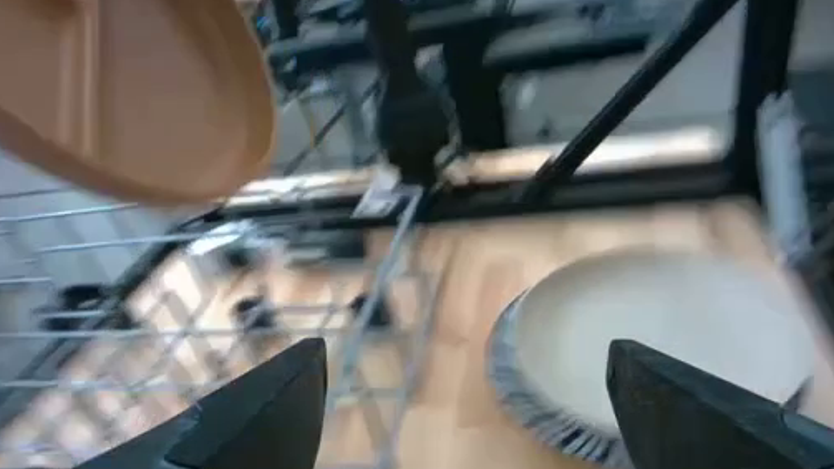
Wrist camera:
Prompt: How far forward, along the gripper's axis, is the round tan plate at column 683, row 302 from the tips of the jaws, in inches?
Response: I'd say 12in.

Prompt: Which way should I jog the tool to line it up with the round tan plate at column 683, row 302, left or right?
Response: Should be right.

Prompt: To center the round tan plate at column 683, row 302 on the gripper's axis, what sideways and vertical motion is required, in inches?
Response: Go 8in right and 5in down.

